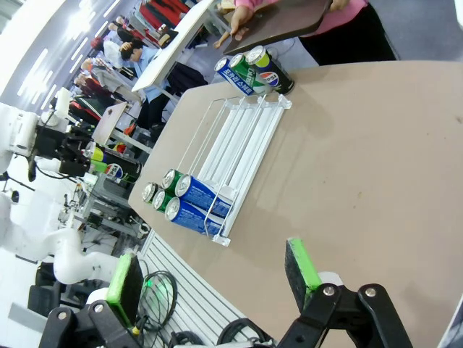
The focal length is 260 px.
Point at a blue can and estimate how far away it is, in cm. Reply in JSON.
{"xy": [222, 68], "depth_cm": 69.8}
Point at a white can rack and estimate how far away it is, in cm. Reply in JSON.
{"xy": [232, 150], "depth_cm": 70.6}
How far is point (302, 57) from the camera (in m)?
2.127
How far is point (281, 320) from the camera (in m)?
0.409
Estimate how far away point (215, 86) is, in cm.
98.0
